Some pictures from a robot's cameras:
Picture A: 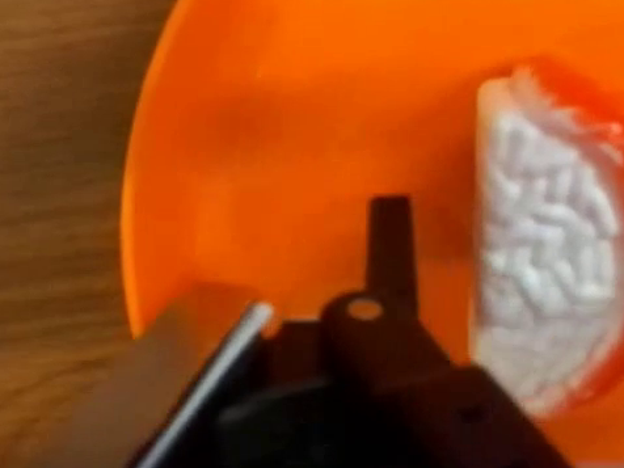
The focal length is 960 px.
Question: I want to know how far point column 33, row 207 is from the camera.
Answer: Close to 185 mm.

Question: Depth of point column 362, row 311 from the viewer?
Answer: The camera is 126 mm from point column 362, row 311.

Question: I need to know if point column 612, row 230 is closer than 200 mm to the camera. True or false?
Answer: true

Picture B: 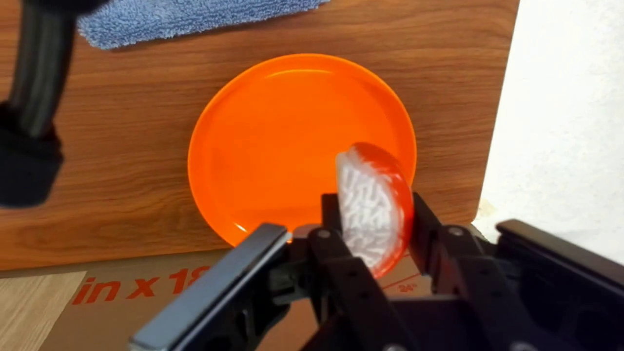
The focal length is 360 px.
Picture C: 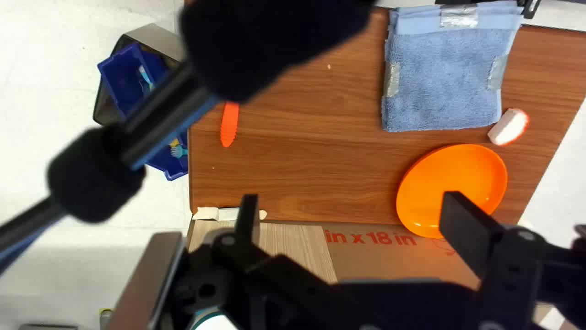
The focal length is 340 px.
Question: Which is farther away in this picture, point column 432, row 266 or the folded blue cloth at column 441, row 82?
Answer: The more distant is point column 432, row 266.

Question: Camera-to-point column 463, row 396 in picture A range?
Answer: 98 mm or so.

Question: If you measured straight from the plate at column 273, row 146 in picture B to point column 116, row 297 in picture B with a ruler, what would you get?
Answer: ~183 mm

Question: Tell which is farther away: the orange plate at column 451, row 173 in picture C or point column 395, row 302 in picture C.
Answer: That's the orange plate at column 451, row 173 in picture C.

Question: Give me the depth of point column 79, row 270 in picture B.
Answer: About 327 mm from the camera.

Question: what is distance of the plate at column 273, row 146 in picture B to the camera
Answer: 300 mm from the camera.

